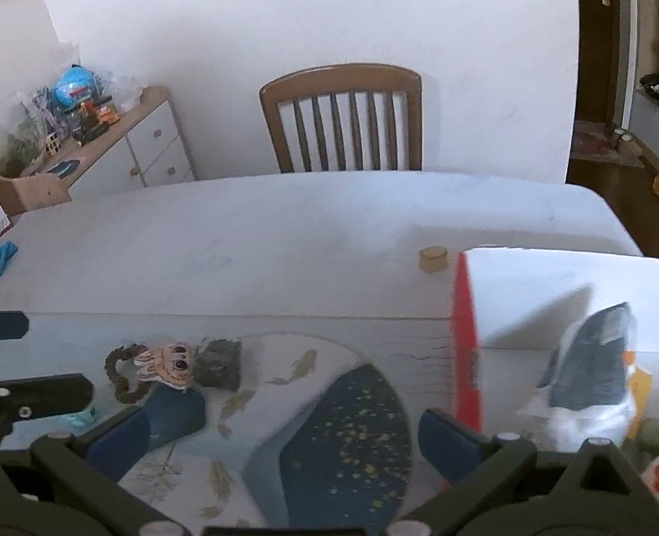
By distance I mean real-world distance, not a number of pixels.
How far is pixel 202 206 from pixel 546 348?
0.507 meters

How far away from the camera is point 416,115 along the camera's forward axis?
111.2 centimetres

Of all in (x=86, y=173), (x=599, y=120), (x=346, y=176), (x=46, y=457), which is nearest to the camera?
(x=46, y=457)

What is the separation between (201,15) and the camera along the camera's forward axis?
1.050 meters

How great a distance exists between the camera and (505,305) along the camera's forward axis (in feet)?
1.052

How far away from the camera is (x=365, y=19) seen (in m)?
1.041

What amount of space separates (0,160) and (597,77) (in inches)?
128.86

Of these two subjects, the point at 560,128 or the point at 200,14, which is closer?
the point at 200,14

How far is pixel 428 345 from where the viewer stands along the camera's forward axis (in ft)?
1.218

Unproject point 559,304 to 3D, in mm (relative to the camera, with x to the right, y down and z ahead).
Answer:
(191, 25, 311)

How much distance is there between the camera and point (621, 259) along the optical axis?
0.896ft

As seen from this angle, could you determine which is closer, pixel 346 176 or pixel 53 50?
pixel 346 176

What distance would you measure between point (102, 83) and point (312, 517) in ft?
4.476

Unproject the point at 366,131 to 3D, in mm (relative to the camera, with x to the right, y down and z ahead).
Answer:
(116, -417, 1234)

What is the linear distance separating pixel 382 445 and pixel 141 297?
337 millimetres

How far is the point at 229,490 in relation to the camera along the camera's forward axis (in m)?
0.282

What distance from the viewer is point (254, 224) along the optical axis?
1.837 ft

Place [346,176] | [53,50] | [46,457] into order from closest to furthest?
[46,457] → [346,176] → [53,50]

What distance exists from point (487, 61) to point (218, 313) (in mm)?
1092

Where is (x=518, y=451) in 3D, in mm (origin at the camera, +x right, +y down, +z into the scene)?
(42, 39, 79)

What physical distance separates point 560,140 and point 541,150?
78 millimetres

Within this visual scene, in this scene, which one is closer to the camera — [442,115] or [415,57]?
[415,57]

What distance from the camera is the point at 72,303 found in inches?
19.15
